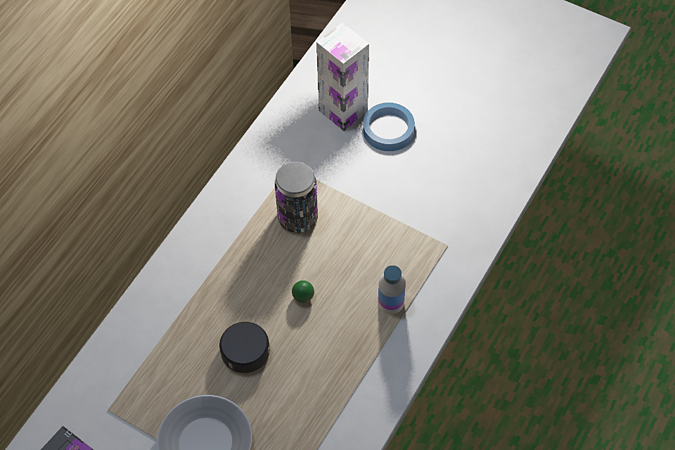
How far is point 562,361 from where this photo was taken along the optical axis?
3053 millimetres

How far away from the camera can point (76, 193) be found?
2.51 meters

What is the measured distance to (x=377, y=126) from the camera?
7.779ft

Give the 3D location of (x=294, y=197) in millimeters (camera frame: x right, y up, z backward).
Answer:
(-75, 48, -2143)

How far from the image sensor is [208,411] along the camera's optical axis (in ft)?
6.73

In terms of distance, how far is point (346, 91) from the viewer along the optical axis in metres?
2.27

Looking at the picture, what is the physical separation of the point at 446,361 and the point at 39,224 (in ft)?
3.69

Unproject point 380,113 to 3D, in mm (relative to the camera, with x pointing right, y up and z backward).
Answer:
(83, 217, -2377)

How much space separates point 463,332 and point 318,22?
914 mm

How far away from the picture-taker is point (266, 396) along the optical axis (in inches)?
81.62

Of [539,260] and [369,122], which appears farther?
[539,260]

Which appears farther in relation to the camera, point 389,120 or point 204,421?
point 389,120

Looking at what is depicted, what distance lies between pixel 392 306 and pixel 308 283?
153 millimetres

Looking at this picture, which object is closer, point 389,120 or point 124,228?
point 389,120

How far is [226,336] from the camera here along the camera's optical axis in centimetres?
209.4

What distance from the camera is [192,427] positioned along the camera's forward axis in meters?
2.04

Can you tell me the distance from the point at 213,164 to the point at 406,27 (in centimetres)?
78.4
